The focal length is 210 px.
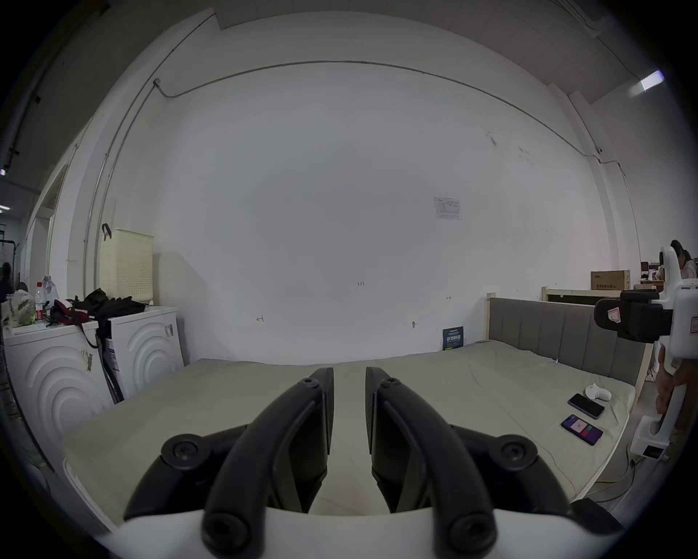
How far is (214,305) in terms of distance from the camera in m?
1.192

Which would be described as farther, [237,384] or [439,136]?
[439,136]

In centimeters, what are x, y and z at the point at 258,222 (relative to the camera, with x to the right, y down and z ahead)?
(-59.2, -37.8, 122.7)

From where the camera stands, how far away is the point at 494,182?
4.538 ft

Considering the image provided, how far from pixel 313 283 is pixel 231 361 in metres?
0.734

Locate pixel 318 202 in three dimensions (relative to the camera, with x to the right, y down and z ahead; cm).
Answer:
(-20.0, -50.1, 126.2)

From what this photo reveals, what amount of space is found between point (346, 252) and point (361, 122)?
3.479 feet

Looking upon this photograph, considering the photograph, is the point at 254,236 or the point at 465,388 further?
the point at 254,236

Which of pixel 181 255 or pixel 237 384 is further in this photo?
pixel 181 255

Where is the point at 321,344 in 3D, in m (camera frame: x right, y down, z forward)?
(-0.171, 0.402, 1.240)

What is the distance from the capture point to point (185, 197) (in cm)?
118.0

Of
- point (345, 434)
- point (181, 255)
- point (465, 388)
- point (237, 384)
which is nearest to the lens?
point (345, 434)

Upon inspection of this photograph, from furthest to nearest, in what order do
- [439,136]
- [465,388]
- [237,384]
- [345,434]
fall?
[439,136] → [237,384] → [465,388] → [345,434]

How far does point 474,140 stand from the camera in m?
1.383

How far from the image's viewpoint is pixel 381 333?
127.2 cm

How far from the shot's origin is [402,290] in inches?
50.82

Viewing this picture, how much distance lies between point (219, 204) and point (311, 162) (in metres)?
0.711

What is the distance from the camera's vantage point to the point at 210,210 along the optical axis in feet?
3.934

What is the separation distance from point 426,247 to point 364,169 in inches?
26.69

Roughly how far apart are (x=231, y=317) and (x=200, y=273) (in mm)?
386

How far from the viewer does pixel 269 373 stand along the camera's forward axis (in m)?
0.982

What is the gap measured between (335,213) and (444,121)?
4.522 feet

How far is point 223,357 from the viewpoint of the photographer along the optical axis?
3.890 ft
